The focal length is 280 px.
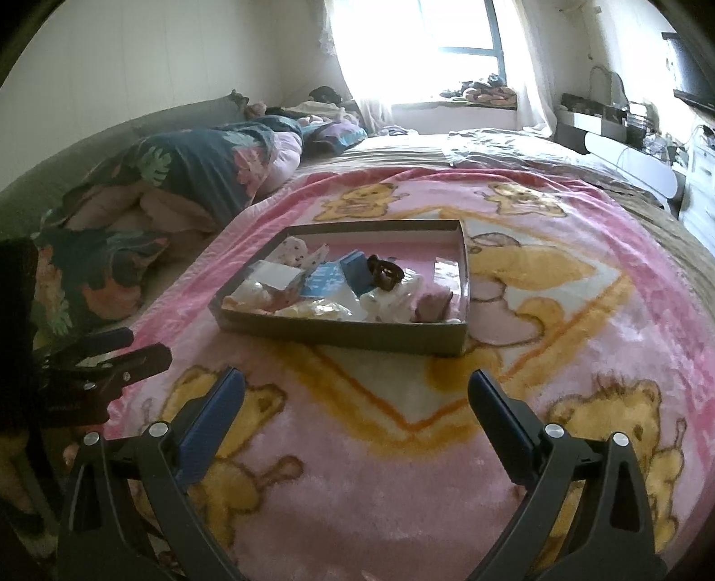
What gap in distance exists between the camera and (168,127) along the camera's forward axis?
117.2cm

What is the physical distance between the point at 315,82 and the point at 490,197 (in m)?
2.698

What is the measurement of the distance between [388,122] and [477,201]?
2394 mm

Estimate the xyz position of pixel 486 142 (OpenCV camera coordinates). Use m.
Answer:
(0.647, -0.748, 1.141)

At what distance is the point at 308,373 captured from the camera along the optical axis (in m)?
0.253

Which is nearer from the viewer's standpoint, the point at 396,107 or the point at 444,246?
the point at 444,246

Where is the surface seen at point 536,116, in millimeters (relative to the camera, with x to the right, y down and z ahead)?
(1729, -1691, 1853)

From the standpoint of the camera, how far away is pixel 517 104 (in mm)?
1958

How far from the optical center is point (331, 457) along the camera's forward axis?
0.179m

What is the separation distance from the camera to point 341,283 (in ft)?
1.192

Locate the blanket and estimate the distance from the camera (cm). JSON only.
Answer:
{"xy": [403, 449], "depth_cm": 17.7}

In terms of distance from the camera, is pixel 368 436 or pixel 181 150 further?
pixel 181 150

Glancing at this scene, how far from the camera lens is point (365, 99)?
2.247 metres

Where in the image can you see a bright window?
(430, 39)

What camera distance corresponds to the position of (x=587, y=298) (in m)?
0.259

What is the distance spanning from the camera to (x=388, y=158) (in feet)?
3.394

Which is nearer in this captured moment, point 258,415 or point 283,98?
point 258,415

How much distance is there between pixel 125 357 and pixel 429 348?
240 millimetres

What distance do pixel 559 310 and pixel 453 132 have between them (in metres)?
1.566
